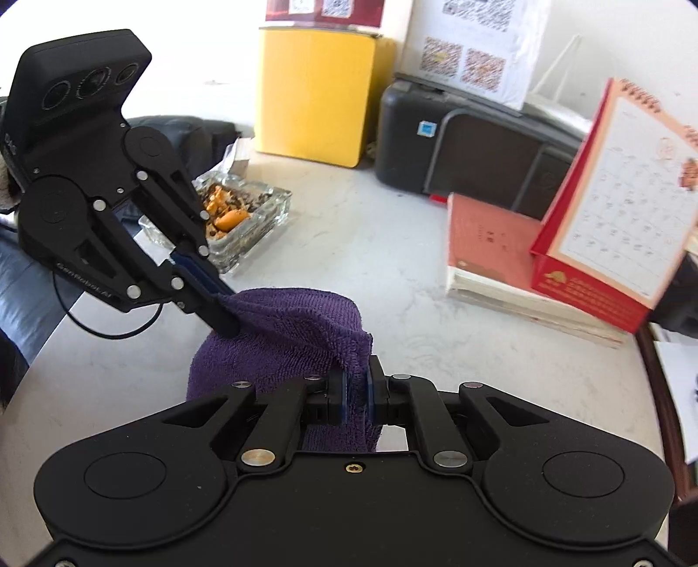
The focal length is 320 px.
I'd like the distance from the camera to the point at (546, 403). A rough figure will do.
26 centimetres.

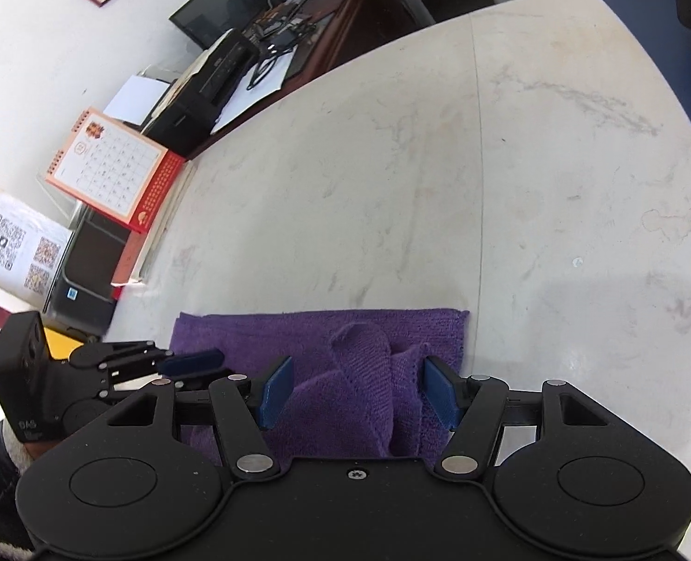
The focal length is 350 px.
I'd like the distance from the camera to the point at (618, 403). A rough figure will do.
11 centimetres.

